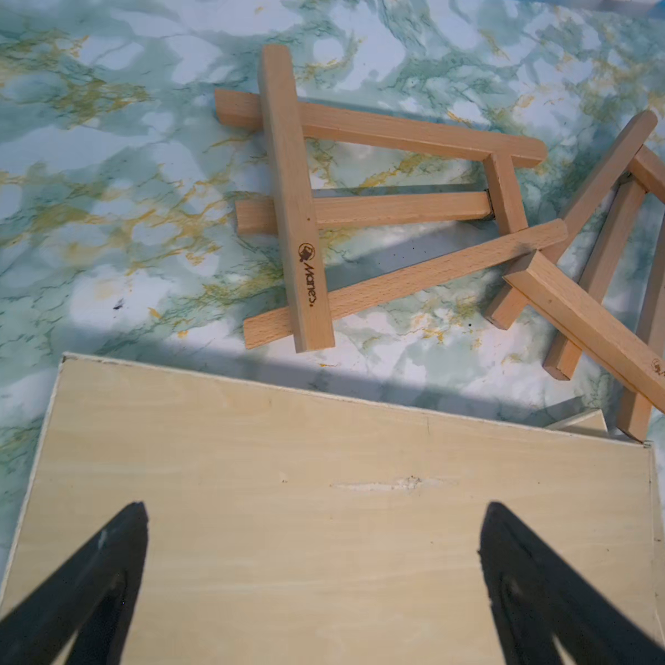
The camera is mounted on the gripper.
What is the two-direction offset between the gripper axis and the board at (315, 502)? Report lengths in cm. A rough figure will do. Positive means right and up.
1, -13
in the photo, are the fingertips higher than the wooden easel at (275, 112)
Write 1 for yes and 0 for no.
0
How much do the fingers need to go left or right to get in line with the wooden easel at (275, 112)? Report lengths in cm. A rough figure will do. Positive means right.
-2
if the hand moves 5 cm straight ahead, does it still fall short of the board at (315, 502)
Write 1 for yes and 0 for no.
1
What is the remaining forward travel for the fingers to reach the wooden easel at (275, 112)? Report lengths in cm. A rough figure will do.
21
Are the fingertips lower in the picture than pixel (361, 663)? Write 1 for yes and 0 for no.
0
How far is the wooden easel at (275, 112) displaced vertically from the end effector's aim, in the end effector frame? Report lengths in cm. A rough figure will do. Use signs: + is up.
9
